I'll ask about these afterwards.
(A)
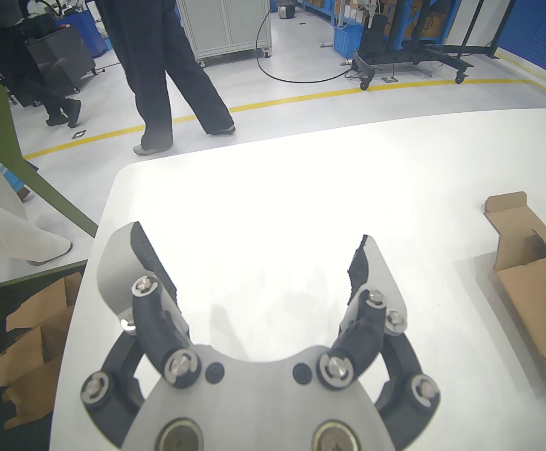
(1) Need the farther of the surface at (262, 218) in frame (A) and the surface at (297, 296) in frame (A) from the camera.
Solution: the surface at (262, 218) in frame (A)
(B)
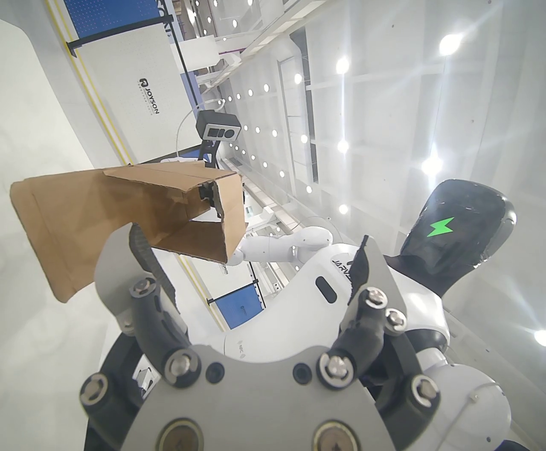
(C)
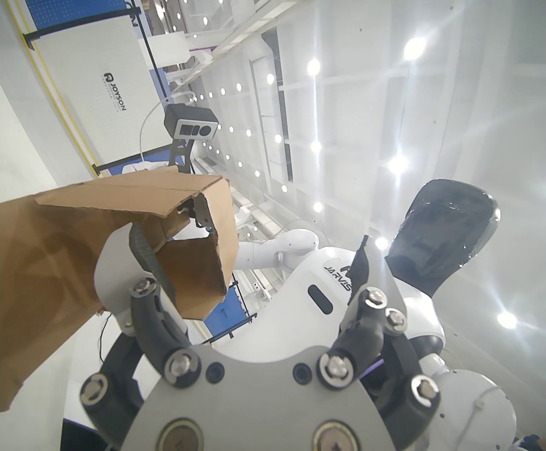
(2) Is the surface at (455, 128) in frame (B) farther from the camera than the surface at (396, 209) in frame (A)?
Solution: yes
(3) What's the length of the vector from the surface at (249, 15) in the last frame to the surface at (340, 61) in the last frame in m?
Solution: 2.138 m
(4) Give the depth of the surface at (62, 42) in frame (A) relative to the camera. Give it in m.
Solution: 2.290 m
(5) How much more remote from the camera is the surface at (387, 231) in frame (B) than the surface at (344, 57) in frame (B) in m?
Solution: 0.858 m
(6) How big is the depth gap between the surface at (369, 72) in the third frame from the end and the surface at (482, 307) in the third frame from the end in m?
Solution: 1.439 m
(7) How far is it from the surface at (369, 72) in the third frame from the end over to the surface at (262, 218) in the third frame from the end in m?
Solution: 2.087 m
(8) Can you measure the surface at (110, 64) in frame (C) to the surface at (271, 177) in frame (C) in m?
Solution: 4.876 m
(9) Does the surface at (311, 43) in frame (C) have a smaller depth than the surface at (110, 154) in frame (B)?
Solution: no
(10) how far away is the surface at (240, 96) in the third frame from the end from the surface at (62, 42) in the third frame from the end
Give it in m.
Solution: 2.708 m
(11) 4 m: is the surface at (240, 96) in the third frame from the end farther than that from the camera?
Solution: no
